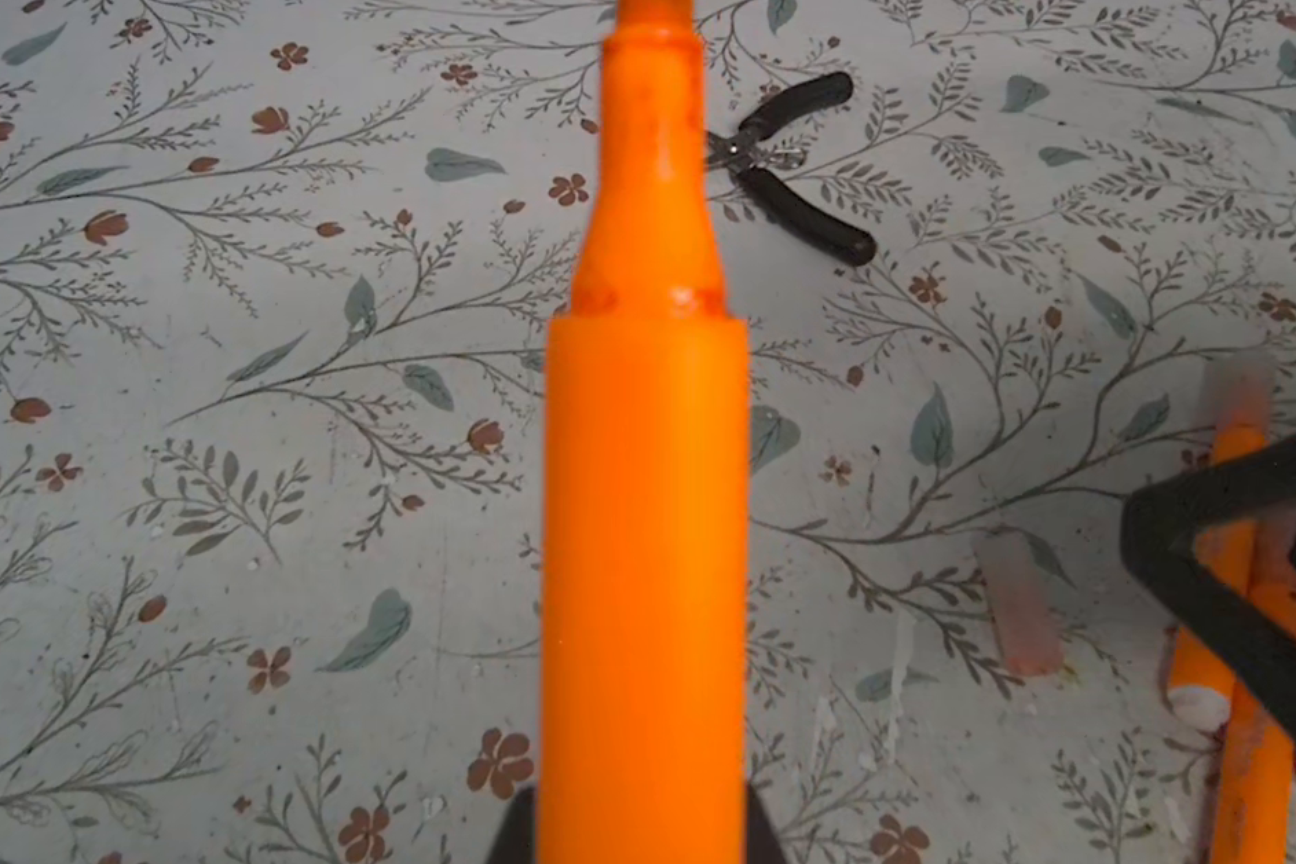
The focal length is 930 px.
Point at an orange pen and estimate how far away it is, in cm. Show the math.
Pixel: (640, 809)
Opposite edges: (544, 534), (744, 537)
Apparent size = √((744 - 544)² + (537 - 534)²) = 200 px
Physical size ≈ 1.4 cm
Depth = focal length × physical size / apparent size = 930 × 1.4 / 200 = 6.5 cm
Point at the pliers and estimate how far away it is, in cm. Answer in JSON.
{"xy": [823, 92], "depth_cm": 40.2}
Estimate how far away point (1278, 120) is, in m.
0.428
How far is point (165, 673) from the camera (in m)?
0.252
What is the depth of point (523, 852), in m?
0.082
